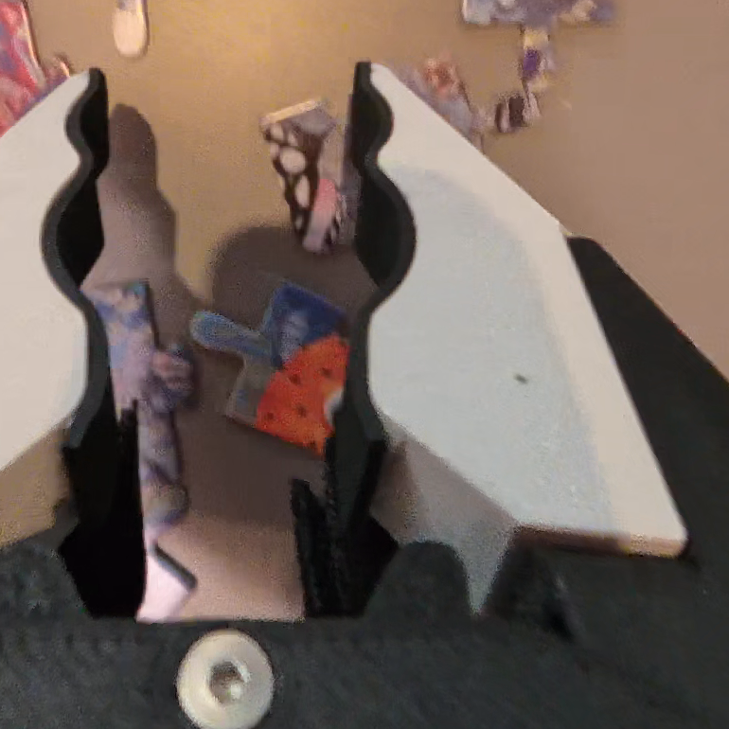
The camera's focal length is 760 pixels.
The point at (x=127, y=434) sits 183 mm from the camera.
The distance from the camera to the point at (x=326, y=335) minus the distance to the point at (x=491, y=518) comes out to 111 mm.
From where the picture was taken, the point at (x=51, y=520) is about 74 mm away.
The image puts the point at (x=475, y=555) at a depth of 74 mm.
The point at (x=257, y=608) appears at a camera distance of 200 mm.
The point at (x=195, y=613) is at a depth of 199 mm.
